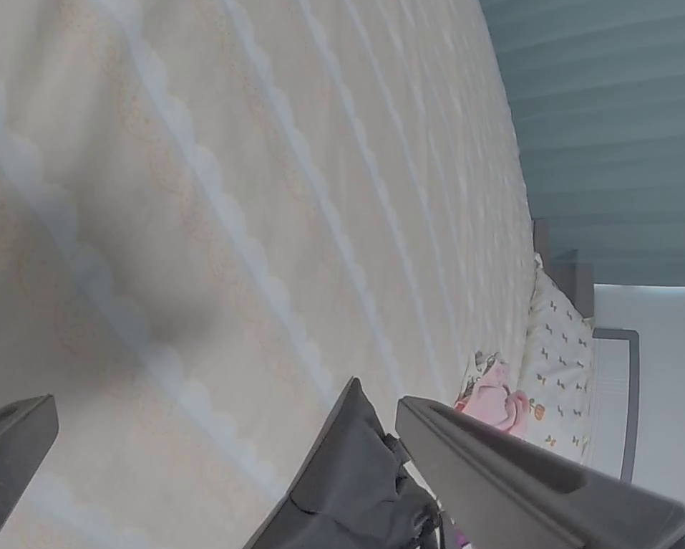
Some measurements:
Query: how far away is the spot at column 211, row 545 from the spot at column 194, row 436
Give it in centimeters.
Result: roughly 8.4cm
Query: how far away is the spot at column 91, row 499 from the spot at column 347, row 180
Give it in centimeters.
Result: roughly 25.7cm
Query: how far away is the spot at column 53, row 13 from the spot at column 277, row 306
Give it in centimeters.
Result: roughly 19.2cm
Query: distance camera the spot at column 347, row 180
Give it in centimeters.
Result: Around 28.1cm.
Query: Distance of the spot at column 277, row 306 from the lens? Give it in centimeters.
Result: Roughly 22.3cm from the viewpoint.
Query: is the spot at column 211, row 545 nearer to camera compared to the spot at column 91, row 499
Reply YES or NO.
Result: NO
